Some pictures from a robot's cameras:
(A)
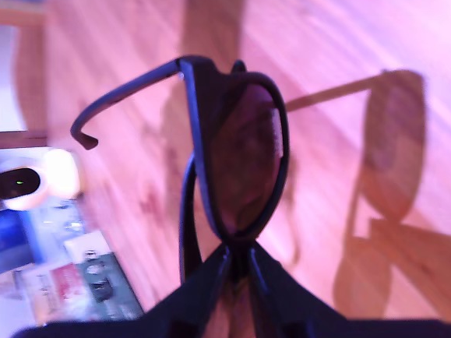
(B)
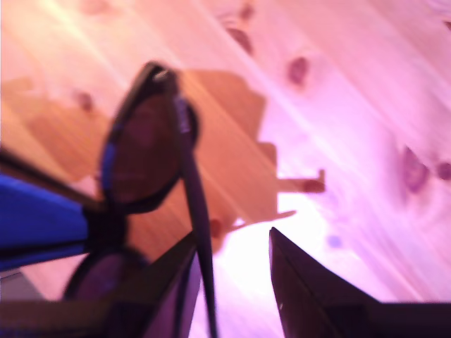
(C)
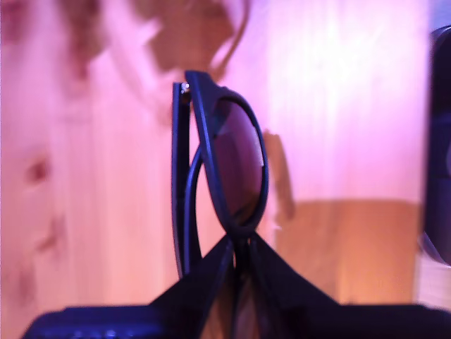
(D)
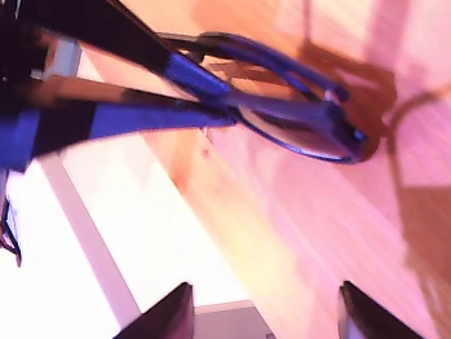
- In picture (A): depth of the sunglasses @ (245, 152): 0.124 m.
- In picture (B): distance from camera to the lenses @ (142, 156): 0.129 m.
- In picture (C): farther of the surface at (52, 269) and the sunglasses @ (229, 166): The surface at (52, 269).
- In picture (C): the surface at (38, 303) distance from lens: 0.298 m.
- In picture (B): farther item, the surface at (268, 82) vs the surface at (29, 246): The surface at (268, 82).
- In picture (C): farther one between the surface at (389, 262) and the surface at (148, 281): The surface at (148, 281).
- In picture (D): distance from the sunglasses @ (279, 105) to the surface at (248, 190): 0.074 m.
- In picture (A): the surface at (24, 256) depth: 0.563 m.
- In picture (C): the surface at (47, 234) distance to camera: 0.282 m.
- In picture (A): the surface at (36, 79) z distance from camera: 0.682 m.
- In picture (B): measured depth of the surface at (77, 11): 0.282 m.
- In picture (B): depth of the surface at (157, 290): 0.083 m.
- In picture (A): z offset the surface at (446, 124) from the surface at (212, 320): 0.045 m.
